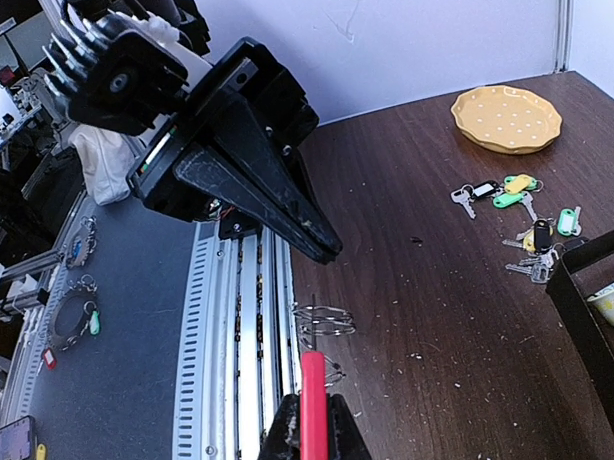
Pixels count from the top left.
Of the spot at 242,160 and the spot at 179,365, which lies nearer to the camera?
the spot at 242,160

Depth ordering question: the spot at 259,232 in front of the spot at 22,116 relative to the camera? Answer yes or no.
yes

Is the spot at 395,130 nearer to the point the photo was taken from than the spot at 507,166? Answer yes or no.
no

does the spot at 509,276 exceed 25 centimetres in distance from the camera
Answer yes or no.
yes

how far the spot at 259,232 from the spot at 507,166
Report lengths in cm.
38.4 centimetres

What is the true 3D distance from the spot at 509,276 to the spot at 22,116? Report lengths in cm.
439.6 centimetres

